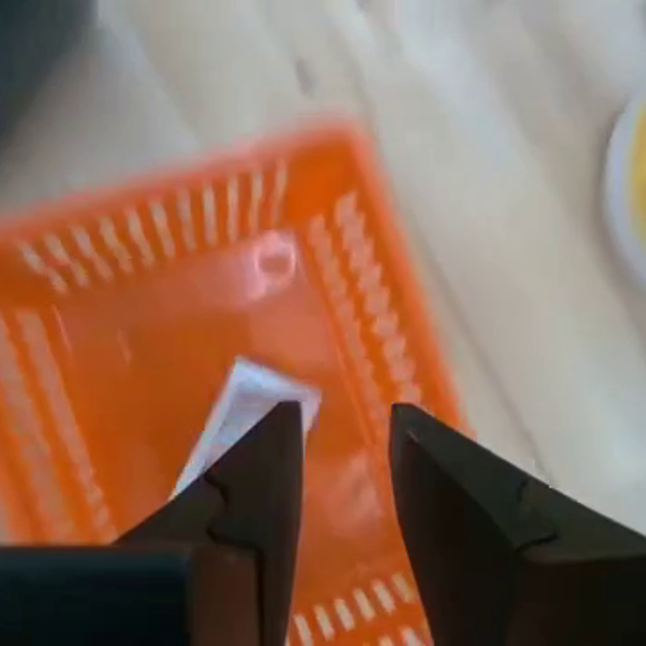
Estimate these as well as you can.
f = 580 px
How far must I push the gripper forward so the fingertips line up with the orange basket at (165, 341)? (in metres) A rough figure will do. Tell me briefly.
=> 0.08 meters.
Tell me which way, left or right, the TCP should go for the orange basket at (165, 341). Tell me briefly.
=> Left!
